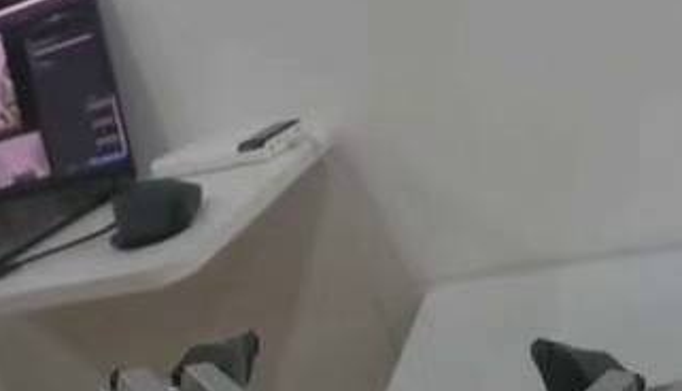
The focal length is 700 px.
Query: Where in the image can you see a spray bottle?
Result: not in the image
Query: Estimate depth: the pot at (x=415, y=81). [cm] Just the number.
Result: not in frame
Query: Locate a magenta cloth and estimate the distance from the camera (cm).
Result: magenta cloth not found
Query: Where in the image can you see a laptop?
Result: (x=9, y=105)
